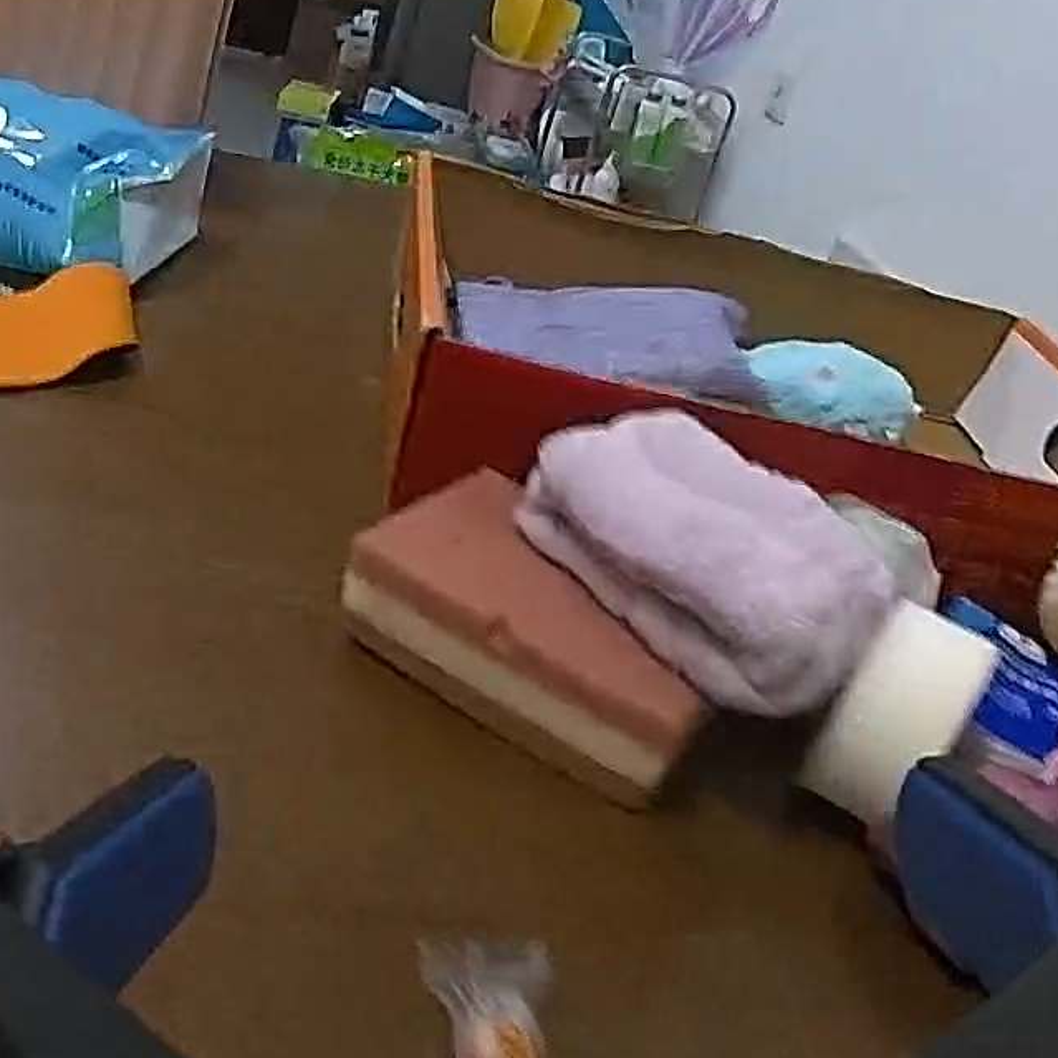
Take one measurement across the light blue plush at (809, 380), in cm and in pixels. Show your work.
Real span ≈ 8.2 cm
Endpoints: (748, 367), (918, 404)
Span in the image = √((918 - 748)² + (404 - 367)²) = 174 px
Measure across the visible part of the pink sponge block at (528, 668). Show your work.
Real span ≈ 10.4 cm
Endpoints: (394, 511), (646, 807)
Span in the image = √((646 - 394)² + (807 - 511)²) = 389 px
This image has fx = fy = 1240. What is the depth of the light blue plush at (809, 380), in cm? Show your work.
Distance from the camera = focal length × real span / span in the image = 1240 × 8.2 / 174 = 58.4 cm
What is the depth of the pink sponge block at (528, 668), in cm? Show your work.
Distance from the camera = focal length × real span / span in the image = 1240 × 10.4 / 389 = 33.2 cm
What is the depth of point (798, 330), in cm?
61.1
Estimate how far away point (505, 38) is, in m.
2.801
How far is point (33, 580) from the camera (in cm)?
31.8
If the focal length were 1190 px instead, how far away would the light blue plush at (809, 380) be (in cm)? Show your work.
Distance from the camera = focal length × real span / span in the image = 1190 × 8.2 / 174 = 56.1 cm
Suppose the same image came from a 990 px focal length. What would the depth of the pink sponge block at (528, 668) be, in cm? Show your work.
Distance from the camera = focal length × real span / span in the image = 990 × 10.4 / 389 = 26.5 cm
